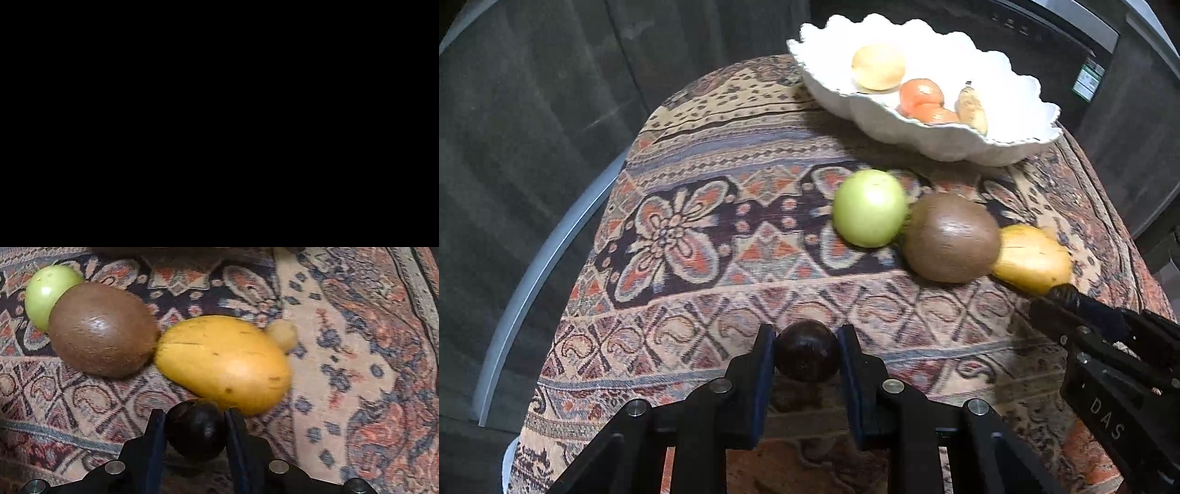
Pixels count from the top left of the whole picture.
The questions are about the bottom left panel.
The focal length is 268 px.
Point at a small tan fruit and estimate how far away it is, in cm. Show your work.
Location: (282, 335)
Endpoints: (273, 321), (297, 346)
Size in the image = √((297 − 273)² + (346 − 321)²) = 35 px
Actual size ≈ 2.1 cm
Depth = focal length × actual size / size in the image = 268 × 2.1 / 35 = 16.1 cm
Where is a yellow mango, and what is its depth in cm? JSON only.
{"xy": [226, 363], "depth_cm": 12.7}
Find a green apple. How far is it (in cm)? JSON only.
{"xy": [47, 298], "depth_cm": 15.1}
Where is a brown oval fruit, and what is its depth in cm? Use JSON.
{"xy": [103, 329], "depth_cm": 12.7}
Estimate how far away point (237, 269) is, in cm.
19.7
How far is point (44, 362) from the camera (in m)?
0.166
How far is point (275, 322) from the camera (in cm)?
15.7
